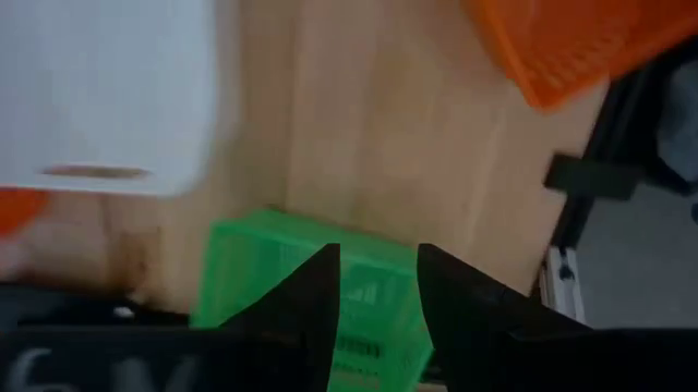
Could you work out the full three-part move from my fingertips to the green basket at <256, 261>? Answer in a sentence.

You'd move 8.5 centimeters left, 8.5 centimeters down and 14.6 centimeters forward.

